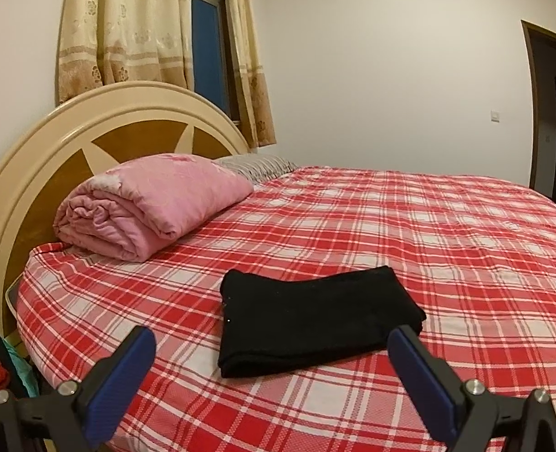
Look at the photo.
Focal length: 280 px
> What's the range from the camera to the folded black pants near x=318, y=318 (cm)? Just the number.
35.4
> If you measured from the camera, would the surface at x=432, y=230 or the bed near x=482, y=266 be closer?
bed near x=482, y=266
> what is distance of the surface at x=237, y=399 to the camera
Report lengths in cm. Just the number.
28.0
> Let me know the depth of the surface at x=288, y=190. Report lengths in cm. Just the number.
112.0
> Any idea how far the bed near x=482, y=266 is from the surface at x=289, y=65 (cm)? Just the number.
231.2
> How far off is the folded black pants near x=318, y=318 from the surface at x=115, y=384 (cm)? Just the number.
31.4
